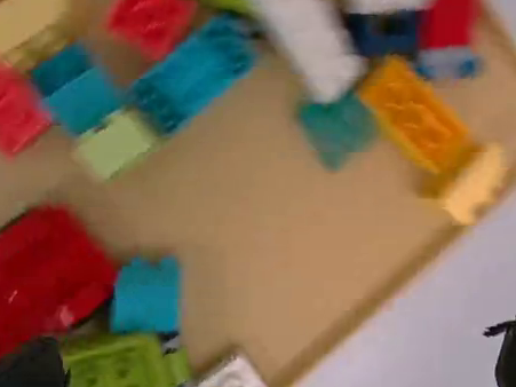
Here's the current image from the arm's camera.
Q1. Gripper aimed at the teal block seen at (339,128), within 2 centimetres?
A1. No.

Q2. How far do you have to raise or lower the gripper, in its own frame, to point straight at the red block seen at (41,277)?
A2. You'd move 6.1 centimetres down.

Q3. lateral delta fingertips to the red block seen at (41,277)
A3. Estimate: 11.8 centimetres left.

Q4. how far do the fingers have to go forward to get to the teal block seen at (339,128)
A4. Looks like 17.6 centimetres.

